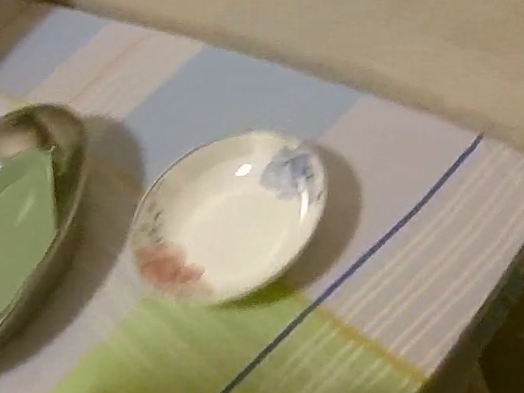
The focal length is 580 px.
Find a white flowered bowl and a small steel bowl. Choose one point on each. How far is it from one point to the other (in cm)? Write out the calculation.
White flowered bowl: pixel (224, 222), depth ≈ 30.3 cm
Small steel bowl: pixel (37, 128), depth ≈ 37.3 cm
Offset across the image ≈ 16.3 cm
Depth offset = 37.3 - 30.3 = 7.0 cm
Distance = √(offset across the image² + depth offset²) = √(16.3² + 7.0²) = 17.7 cm
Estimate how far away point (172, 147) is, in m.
0.355
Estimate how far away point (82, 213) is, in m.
0.352
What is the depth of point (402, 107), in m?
0.309
